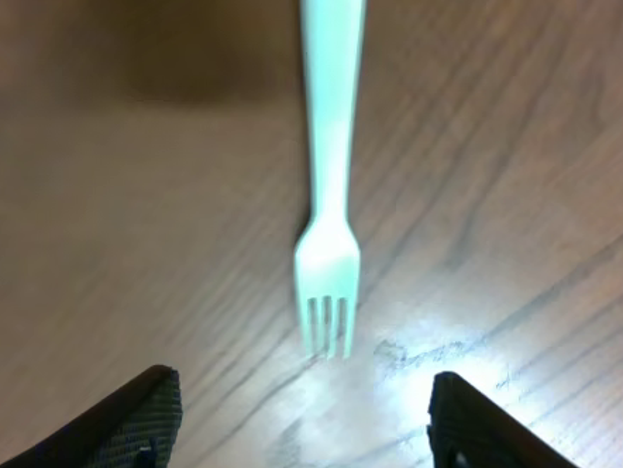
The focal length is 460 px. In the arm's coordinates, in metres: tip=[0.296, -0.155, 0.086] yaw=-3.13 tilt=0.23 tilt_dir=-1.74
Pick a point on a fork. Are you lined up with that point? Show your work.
Fork: pixel (326, 258)
Spot straight below the gripper: (292, 274)
Offset right in the image ≈ 0.014 m
Offset up in the image ≈ 0.007 m
Image right, in the arm's axes = (cos(yaw), sin(yaw)) = (cos(-3.13), sin(-3.13)) = (-1.000, -0.012)
Image up, in the arm's axes = (-sin(yaw), cos(yaw)) = (0.012, -1.000)
Move = offset right × image right + offset up × image up = 0.014 × (-1.000, -0.012) + 0.007 × (0.012, -1.000) = (-0.014, -0.007) m
Target = tip + move = (0.296, -0.155) + (-0.014, -0.007) = (0.282, -0.162) m
Length of the move = √((-0.014)² + (-0.007)²) = 0.016 m
Lined up (within 0.02 m)? 0.016 < 0.02, so yes
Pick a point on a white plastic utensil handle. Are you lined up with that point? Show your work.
White plastic utensil handle: pixel (341, 50)
Spot straight below the gripper: (292, 274)
Offset right in the image ≈ 0.018 m
Offset up in the image ≈ 0.088 m
Image right, in the arm's axes = (cos(yaw), sin(yaw)) = (cos(-3.13), sin(-3.13)) = (-1.000, -0.012)
Image up, in the arm's axes = (-sin(yaw), cos(yaw)) = (0.012, -1.000)
Move = offset right × image right + offset up × image up = 0.018 × (-1.000, -0.012) + 0.088 × (0.012, -1.000) = (-0.017, -0.088) m
Target = tip + move = (0.296, -0.155) + (-0.017, -0.088) = (0.279, -0.243) m
Length of the move = √((-0.017)² + (-0.088)²) = 0.090 m
Lined up (within 0.02 m)? 0.090 ≥ 0.02, so no
